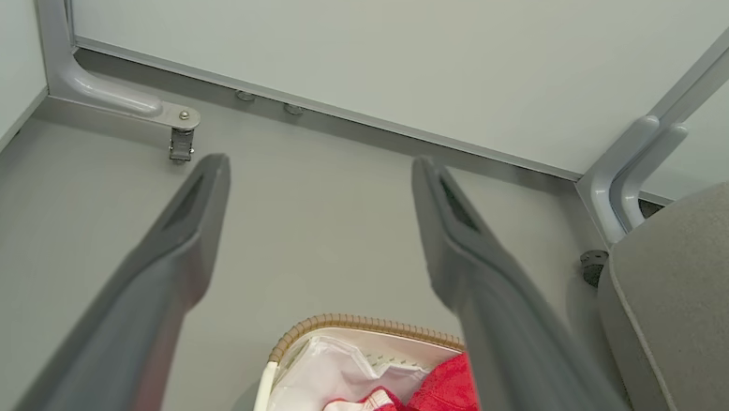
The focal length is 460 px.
Could you tell me how far apart the spot at pixel (x=419, y=395) and the spot at pixel (x=717, y=43) really are (cm)? Return JSON.
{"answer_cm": 69.1}

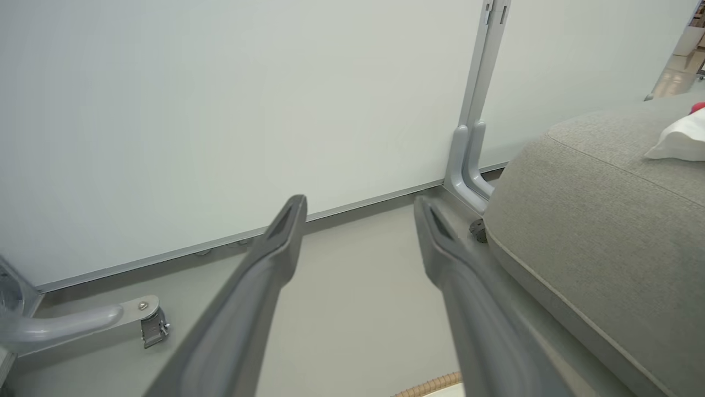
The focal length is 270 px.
Could you tell me how far apart the spot at pixel (x=402, y=34) and the spot at pixel (x=357, y=317) really are (cm)? Return JSON.
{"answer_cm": 54.8}

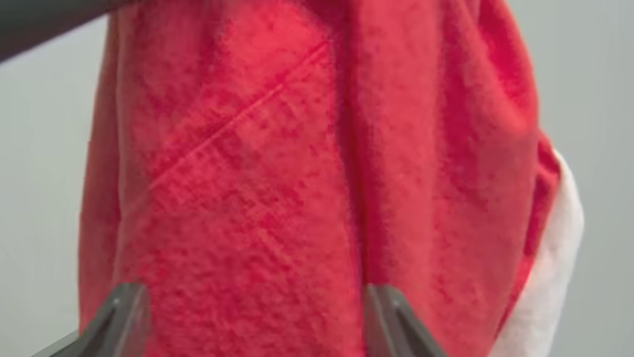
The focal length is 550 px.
Could you tell me how far apart the spot at pixel (x=19, y=102) and the spot at pixel (x=40, y=254) really are (cm)? Return JSON.
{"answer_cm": 20.2}

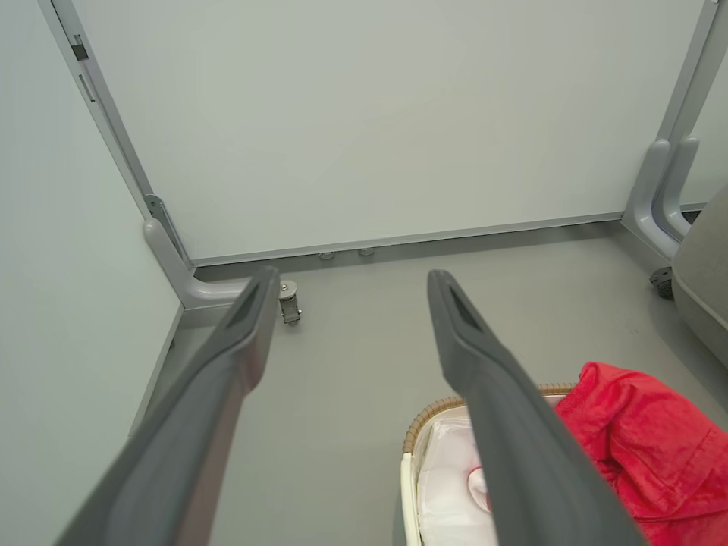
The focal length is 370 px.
Could you tell me how far apart the spot at pixel (x=215, y=246) and the spot at pixel (x=13, y=219) really are (cm)? Return JSON.
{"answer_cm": 42.4}

